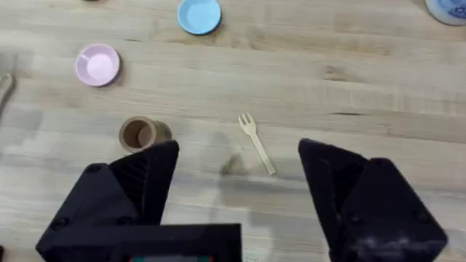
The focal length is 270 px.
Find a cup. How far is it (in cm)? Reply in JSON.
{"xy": [138, 134], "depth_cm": 43.3}
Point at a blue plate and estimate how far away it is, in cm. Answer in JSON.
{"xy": [199, 15], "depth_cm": 48.7}
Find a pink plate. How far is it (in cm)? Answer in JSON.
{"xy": [97, 65], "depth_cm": 47.9}
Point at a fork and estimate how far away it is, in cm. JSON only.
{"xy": [256, 143], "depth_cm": 44.9}
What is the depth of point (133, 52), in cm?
48.5
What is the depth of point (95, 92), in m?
0.476
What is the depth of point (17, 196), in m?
0.454
